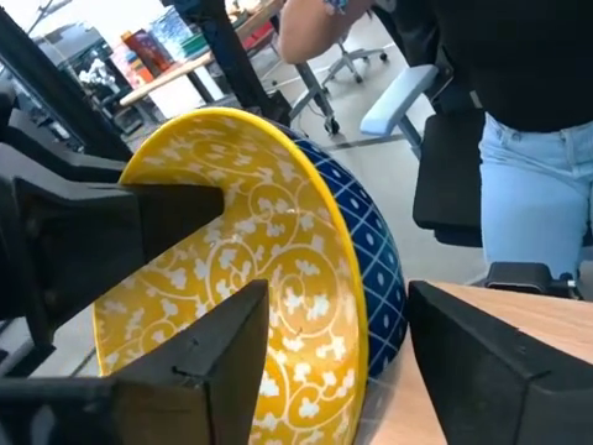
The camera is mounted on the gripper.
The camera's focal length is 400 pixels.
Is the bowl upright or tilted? The bowl is tilted up on its side.
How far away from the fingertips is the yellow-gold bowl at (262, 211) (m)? 0.062
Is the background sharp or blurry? Slightly blurry
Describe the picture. Black gripper fingers surround a patterned bowl, yellow inside and blue outside, at a wooden table, with a person in light blue jeans and office chairs behind.
